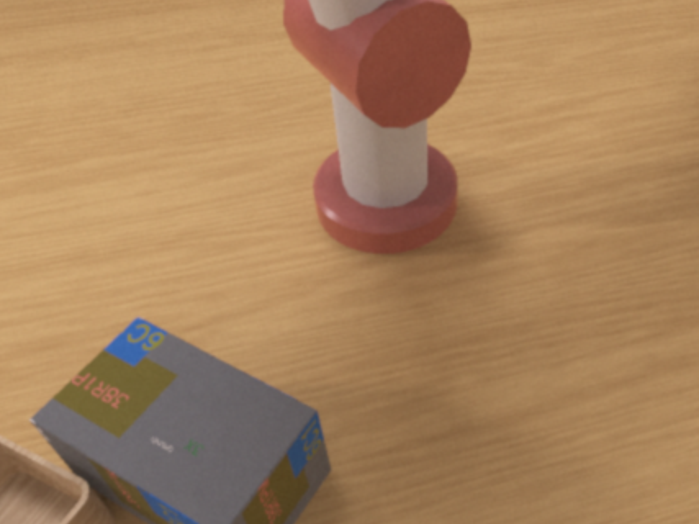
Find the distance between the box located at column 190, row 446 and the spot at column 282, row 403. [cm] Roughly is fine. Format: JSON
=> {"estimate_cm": 6}
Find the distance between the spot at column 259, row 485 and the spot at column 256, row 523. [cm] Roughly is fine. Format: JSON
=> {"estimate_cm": 3}
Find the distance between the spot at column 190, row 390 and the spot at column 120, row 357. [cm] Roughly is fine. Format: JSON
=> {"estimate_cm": 6}
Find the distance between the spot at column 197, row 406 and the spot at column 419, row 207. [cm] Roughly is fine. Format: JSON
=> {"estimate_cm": 27}
